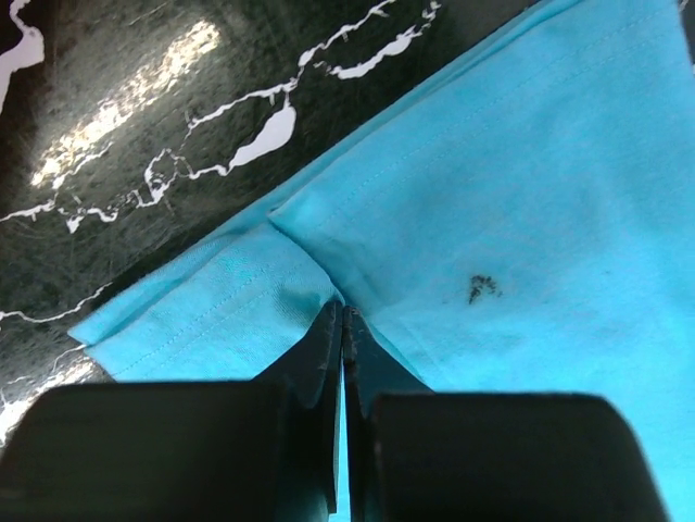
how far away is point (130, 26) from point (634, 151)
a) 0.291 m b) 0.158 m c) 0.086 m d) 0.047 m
b)
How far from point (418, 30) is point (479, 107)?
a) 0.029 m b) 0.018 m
a)
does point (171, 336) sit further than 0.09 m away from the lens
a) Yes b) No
a)
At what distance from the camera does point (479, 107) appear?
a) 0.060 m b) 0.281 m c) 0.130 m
c)
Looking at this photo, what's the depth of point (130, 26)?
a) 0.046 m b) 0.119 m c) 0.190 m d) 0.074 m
b)
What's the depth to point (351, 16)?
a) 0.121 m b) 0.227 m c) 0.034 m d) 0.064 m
a)
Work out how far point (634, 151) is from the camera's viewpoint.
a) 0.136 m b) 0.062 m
a)
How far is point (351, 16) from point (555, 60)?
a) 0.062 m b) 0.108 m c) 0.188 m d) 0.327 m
a)
